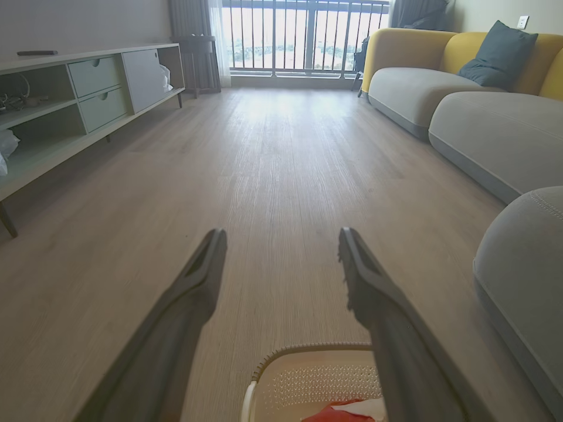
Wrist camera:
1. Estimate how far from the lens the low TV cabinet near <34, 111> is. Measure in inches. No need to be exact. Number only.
38
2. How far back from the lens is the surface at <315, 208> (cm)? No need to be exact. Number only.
107
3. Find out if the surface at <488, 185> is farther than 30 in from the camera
Yes.
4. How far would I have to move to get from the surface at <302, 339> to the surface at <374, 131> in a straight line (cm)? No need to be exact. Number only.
164
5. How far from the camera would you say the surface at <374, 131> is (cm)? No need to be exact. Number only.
192
